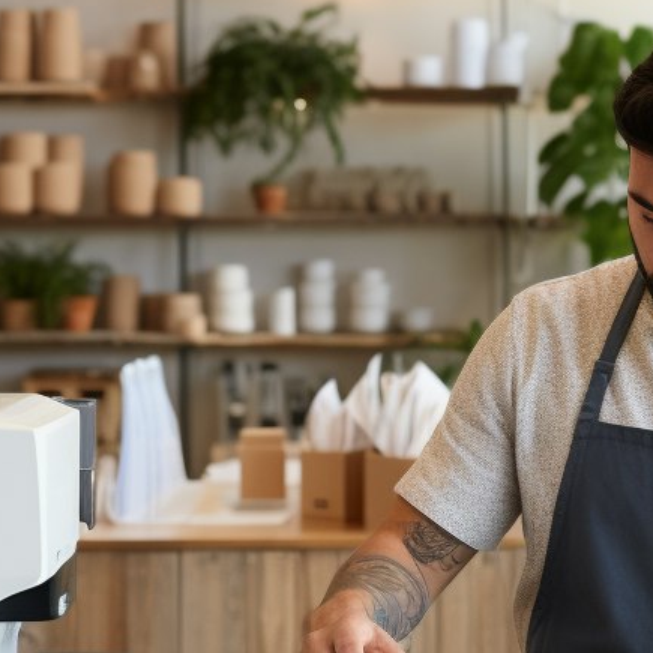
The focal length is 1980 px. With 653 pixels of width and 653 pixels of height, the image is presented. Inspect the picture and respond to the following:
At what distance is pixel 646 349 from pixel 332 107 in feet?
13.4

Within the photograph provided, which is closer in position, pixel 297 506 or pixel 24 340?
pixel 297 506

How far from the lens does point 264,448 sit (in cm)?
444

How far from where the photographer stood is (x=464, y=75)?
6360mm

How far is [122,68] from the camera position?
658 cm

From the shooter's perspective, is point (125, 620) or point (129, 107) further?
point (129, 107)

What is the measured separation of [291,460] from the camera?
5423 mm

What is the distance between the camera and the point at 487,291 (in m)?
6.66

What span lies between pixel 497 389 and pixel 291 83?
13.2 feet

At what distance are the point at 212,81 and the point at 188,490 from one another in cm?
199

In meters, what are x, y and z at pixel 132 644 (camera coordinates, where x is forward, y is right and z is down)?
(4.07, -0.40, 0.65)

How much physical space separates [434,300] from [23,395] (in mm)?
4914

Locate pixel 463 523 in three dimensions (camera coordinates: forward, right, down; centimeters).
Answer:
(240, 17, 24)

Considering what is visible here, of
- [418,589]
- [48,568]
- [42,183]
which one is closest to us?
[48,568]

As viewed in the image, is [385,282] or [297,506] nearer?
[297,506]

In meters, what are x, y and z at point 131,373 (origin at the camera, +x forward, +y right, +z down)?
(4.38, -0.43, 0.10)

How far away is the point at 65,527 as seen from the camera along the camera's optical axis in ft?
5.69

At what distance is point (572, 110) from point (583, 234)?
476 millimetres

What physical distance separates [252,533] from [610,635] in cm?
189

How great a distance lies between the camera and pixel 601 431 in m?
2.33

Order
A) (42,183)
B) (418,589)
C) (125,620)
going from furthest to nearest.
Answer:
(42,183)
(125,620)
(418,589)

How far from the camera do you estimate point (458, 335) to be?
255 inches

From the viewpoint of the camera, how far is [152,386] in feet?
15.1
